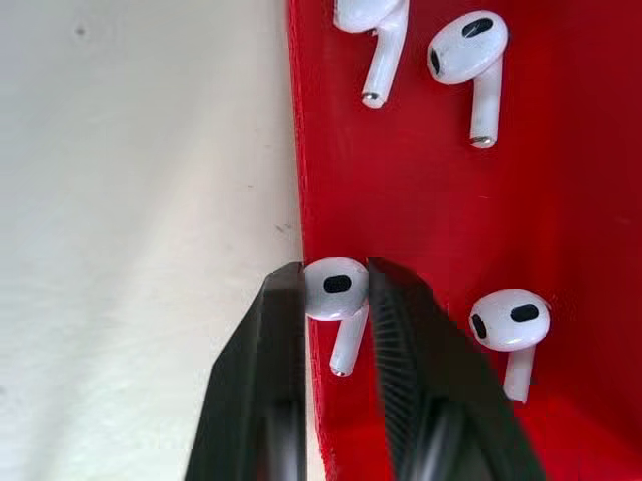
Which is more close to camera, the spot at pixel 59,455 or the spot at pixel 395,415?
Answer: The spot at pixel 395,415.
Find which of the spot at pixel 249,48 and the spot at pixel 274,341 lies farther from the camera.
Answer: The spot at pixel 249,48.
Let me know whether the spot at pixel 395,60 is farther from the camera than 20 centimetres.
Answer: No.
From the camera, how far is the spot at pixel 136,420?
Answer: 11.5 centimetres.
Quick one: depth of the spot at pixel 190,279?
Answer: 11.3 centimetres.
